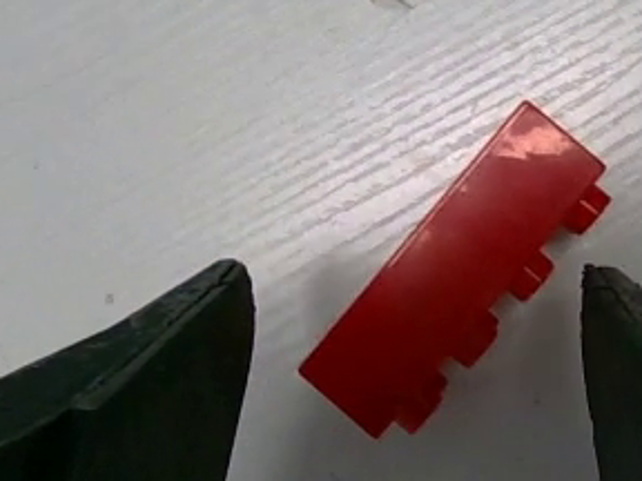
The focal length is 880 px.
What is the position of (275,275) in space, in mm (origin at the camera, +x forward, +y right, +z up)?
(190, -9, -7)

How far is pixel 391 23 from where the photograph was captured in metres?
0.184

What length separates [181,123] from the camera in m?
0.194

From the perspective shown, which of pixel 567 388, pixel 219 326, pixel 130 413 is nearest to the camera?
pixel 130 413

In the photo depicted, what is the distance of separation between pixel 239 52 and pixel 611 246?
8.9 cm

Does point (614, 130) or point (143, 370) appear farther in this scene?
point (614, 130)

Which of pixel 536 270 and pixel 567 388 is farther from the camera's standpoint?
pixel 567 388

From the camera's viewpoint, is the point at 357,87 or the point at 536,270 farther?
the point at 357,87

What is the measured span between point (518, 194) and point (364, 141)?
0.150 ft

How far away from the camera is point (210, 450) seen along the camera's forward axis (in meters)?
0.130

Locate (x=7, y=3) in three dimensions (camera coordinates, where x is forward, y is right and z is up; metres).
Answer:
(0.202, -0.069, 0.053)

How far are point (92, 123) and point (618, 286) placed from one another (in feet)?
0.402

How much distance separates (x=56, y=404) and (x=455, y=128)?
113 mm

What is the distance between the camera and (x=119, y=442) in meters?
0.096

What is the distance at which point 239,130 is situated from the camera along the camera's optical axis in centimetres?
19.1

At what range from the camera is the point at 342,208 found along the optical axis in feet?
0.613

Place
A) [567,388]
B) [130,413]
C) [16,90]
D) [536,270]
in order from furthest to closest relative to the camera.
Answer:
[16,90] > [567,388] > [536,270] > [130,413]

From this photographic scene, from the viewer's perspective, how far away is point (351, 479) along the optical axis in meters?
0.188

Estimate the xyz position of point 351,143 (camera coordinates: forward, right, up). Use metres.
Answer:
(0.186, 0.007, 0.021)

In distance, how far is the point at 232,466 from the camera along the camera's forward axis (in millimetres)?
193

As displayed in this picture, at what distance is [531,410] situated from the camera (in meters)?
0.179

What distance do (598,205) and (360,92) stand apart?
0.059 metres

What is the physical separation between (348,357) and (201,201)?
5.6cm
